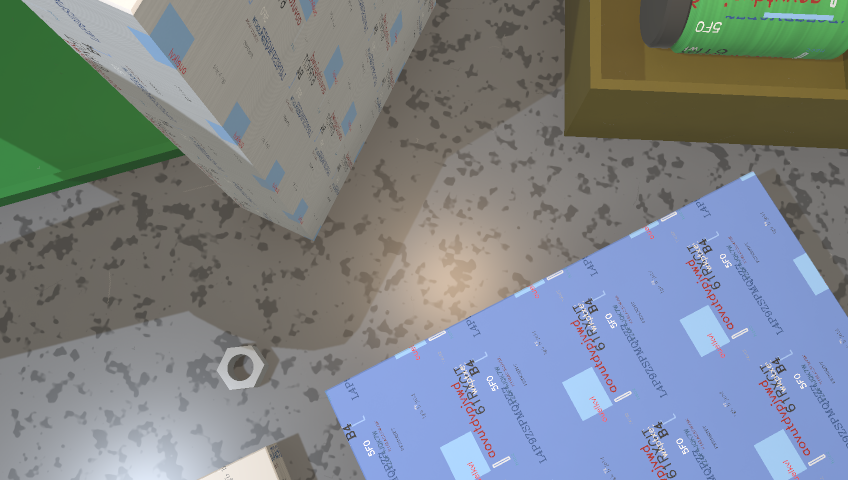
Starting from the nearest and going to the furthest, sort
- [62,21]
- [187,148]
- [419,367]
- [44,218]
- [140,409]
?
[62,21], [187,148], [419,367], [140,409], [44,218]

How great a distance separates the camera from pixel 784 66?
46.0cm

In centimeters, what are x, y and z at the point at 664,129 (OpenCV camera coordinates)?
(15.8, -7.3, 43.3)

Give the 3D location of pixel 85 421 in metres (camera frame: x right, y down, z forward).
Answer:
(-0.213, 0.114, 0.415)

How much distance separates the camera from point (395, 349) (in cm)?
42.3

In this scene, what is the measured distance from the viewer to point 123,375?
421mm

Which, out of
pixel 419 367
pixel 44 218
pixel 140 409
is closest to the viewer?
pixel 419 367

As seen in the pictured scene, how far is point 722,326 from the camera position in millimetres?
372

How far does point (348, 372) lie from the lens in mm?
421

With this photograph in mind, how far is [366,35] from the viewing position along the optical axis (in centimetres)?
35.7

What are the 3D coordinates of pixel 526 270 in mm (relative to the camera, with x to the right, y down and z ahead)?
(67, 20, 434)

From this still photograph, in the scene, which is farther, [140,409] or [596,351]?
[140,409]

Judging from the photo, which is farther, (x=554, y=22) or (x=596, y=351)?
(x=554, y=22)

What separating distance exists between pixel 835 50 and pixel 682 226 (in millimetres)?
161

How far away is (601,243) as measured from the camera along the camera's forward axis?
0.44m

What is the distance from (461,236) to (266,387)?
0.16 m

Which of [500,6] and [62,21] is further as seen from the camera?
[500,6]

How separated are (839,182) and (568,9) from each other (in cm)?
21.8

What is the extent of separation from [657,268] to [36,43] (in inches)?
17.60

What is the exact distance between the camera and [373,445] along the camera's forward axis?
35.9cm

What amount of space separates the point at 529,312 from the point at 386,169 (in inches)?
5.69

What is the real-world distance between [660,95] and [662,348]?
0.15m

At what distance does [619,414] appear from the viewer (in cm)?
36.2
